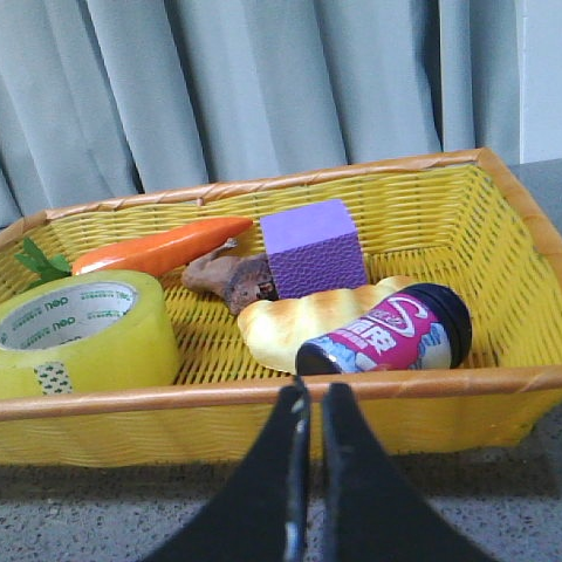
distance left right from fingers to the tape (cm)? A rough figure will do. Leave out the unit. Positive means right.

-16

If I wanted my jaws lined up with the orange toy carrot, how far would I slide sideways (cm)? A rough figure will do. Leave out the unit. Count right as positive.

-12

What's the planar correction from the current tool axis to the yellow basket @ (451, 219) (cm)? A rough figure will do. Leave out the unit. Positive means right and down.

(+11, +5)

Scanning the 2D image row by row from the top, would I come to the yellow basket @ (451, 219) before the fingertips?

yes

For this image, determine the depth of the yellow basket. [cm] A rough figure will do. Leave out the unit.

44

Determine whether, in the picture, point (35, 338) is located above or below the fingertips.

above

